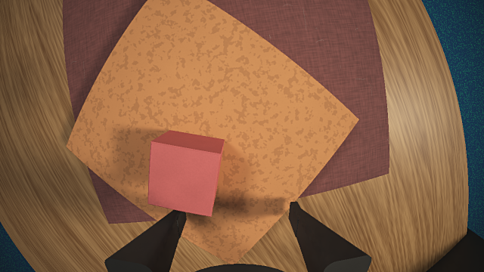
- What lateral and vertical jog brings the TCP onto the line toward the box at (215, 97)? Answer in a sentence.
- The planar move that aligns the end effector with the box at (215, 97) is 1.5 cm to the left and 8.6 cm up.
- image from the wrist: is it up or down to get on the cube at (184, 171)
Answer in a sentence.
- As shown by the wrist cam, the gripper reaches the cube at (184, 171) in aim by moving up.
- sideways and vertical correction to aim the gripper at pixel (94, 20)? Answer in a sentence.
- Depth aside, aligning with pixel (94, 20) needs a move of 14.1 cm to the left and 16.9 cm up.
- Quick one: fingertip distance to pixel (290, 255)? Answer in a sentence.
- Right now, pixel (290, 255) is 10.6 cm from the gripper tips.
- Before approaching pixel (235, 133), how far must I move horizontally and vertically to be lined up? Answer in a sentence.
- Aligning the claw with pixel (235, 133) in the end effector's frame takes 0.1 cm to the left and 6.0 cm up.
